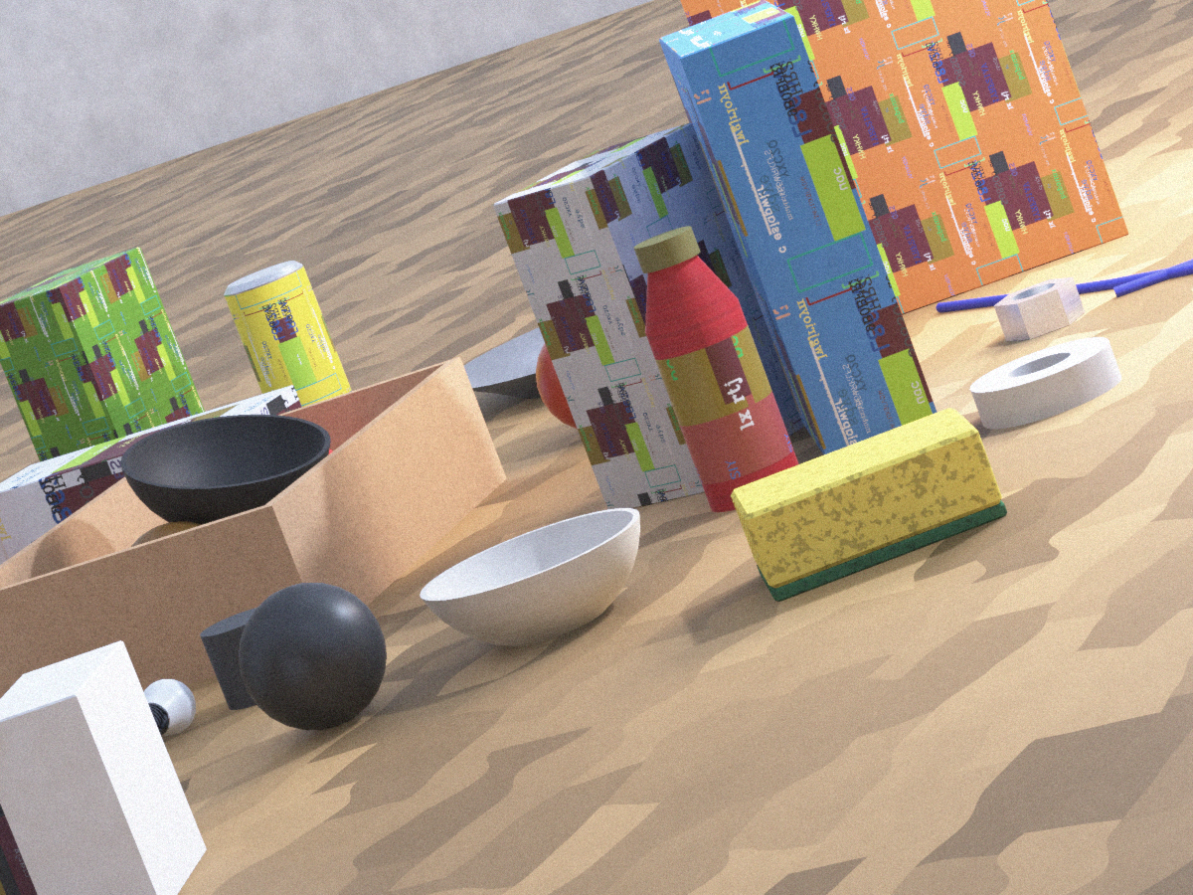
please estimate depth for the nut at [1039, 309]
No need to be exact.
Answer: The camera is 2.1 m from the nut at [1039, 309].
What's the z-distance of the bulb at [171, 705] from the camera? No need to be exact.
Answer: About 1.9 m from the camera.
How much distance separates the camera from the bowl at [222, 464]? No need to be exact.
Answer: I'd estimate 2.2 m.
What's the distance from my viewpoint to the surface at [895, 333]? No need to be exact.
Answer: Close to 2.0 m.
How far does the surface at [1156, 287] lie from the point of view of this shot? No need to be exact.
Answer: 2.2 m from the camera.
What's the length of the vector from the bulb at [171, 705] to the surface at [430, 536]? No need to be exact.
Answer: That's roughly 0.3 m.
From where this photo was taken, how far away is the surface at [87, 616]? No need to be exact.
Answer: It's 2.1 m away.
